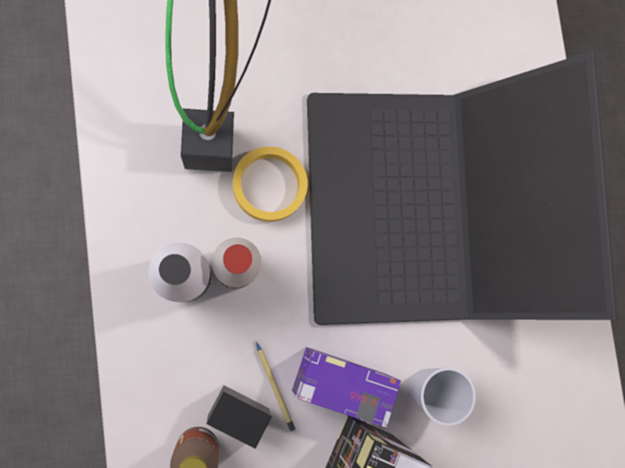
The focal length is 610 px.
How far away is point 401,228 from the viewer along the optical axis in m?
0.82

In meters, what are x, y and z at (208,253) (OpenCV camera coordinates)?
(-0.134, 0.025, 0.795)

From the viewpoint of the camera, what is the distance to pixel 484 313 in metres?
0.80

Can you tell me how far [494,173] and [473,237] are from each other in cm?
8.9

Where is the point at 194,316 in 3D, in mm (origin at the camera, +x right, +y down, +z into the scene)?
(-150, 105, 784)

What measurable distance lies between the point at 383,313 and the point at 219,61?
403 mm

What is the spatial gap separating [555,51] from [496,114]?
18.4 centimetres

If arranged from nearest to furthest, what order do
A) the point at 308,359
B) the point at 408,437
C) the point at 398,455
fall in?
the point at 398,455, the point at 308,359, the point at 408,437

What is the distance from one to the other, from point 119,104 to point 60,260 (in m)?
0.68

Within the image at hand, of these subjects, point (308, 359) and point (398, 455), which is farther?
point (308, 359)

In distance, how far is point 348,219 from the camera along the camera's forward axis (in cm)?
81.3

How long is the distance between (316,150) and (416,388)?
13.07 inches

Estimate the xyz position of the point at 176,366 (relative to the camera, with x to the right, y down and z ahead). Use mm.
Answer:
(-171, 167, 774)

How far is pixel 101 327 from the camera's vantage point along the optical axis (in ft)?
2.52

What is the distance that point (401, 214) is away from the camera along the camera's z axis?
2.704ft

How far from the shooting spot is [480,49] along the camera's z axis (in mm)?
880

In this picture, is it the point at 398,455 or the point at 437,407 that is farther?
the point at 437,407

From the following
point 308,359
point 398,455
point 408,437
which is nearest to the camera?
point 398,455

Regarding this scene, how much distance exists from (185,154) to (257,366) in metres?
0.28

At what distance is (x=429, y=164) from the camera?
837mm

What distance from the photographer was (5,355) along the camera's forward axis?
1.32 m

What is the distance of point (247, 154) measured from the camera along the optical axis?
79.2 cm

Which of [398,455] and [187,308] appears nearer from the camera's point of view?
[398,455]
